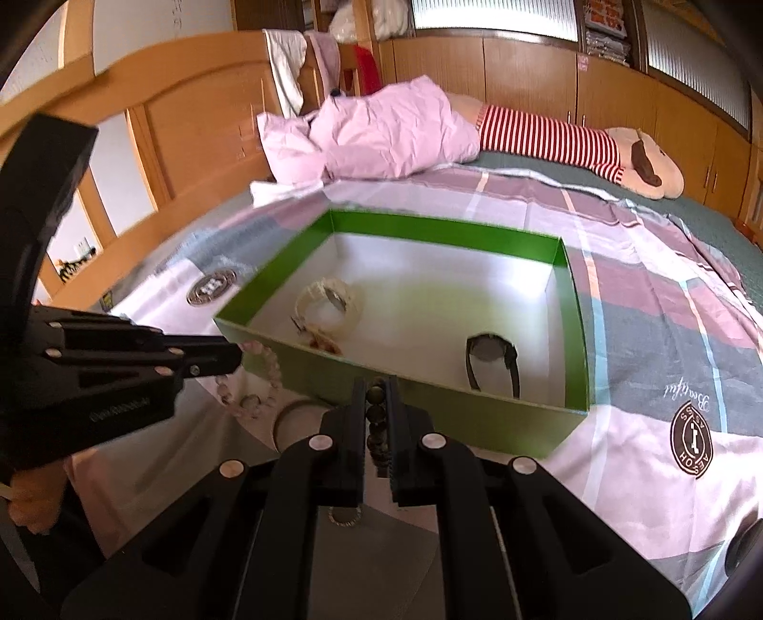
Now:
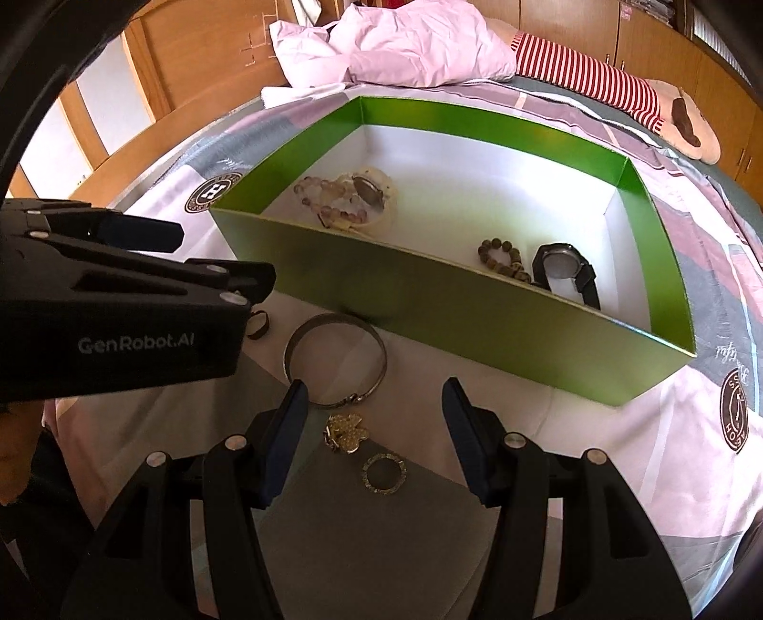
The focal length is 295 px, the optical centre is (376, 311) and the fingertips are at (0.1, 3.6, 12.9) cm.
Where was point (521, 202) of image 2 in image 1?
[466, 295]
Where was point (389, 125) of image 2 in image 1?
[356, 233]
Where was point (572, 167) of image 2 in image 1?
[511, 256]
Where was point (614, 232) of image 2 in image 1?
[550, 307]
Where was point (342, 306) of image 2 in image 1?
[314, 394]
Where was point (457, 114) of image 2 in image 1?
[412, 223]
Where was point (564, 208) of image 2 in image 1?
[506, 293]
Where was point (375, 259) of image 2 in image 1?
[333, 365]
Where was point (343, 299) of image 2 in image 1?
[314, 388]
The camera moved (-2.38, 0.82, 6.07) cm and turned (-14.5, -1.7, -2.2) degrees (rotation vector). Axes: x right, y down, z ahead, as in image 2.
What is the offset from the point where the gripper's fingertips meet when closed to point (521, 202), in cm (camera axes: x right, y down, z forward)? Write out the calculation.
Match in image 1: (466, 295)
Lens distortion: too large to triangulate
Depth by eye ~ 23.1 cm
Right of the camera ~ 13.2 cm
Down from the camera ~ -9.8 cm
Offset = (right, down, depth) - fingertips = (13.2, -9.8, 23.1) - (0.1, 3.6, 12.9) = (13.1, -13.4, 10.2) cm
Is that point where the fingertips would close? no
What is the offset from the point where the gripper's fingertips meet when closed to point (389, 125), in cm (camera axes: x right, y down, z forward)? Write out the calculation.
Match in image 1: (356, 233)
Lens distortion: too large to triangulate
Depth by eye ~ 25.6 cm
Right of the camera ~ 1.4 cm
Down from the camera ~ -18.9 cm
Offset = (right, down, depth) - fingertips = (1.4, -18.9, 25.6) - (0.1, 3.6, 12.9) = (1.3, -22.5, 12.7) cm
Is that point where the fingertips would close? no
